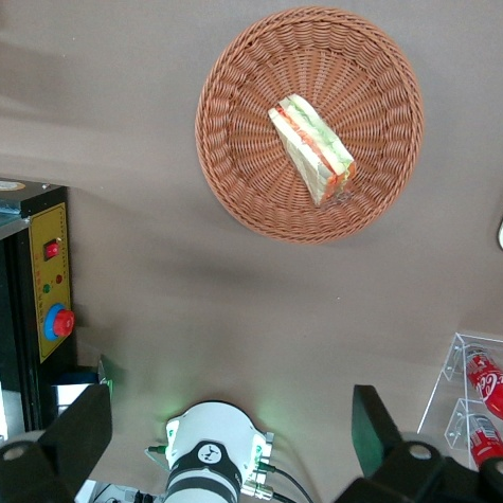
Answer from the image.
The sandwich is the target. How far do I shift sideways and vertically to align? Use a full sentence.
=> Relative to where the gripper currently aims, the sandwich lies 69 millimetres right and 128 millimetres up.
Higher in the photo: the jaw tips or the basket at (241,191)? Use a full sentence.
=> In the photo, the basket at (241,191) appears higher than the jaw tips.
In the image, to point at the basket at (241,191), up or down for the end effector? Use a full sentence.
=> In this camera frame, the fingers aim at the basket once they move up.
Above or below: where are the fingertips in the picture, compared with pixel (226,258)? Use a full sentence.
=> In the picture, the fingertips are below pixel (226,258).
